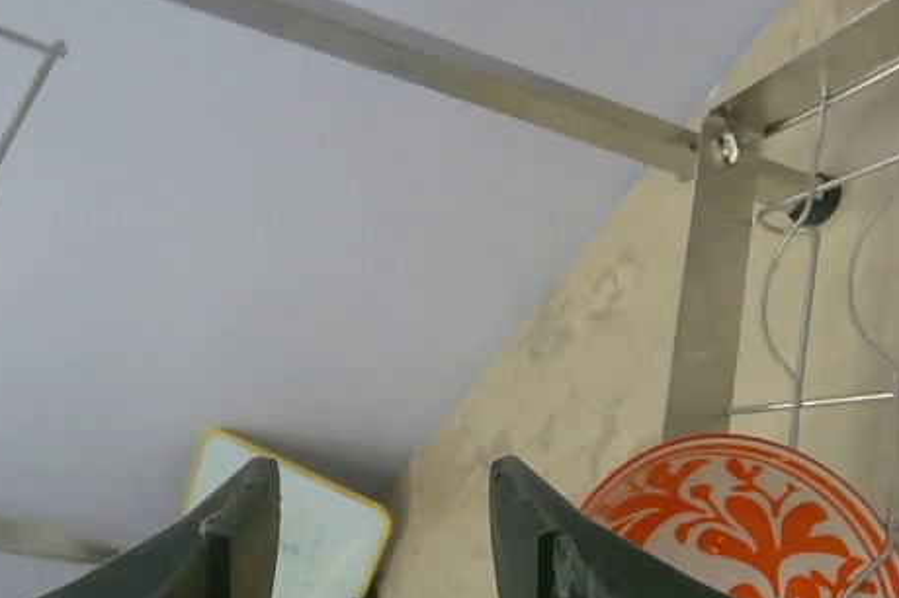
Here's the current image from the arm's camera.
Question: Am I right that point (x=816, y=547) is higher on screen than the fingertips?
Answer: No.

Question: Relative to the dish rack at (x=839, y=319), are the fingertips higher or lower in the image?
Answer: In the image, the fingertips appear lower than the dish rack at (x=839, y=319).

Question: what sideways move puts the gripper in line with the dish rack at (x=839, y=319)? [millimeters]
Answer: It comes to 189 mm to the right.

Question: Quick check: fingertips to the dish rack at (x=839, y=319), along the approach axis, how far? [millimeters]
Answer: Roughly 141 mm.

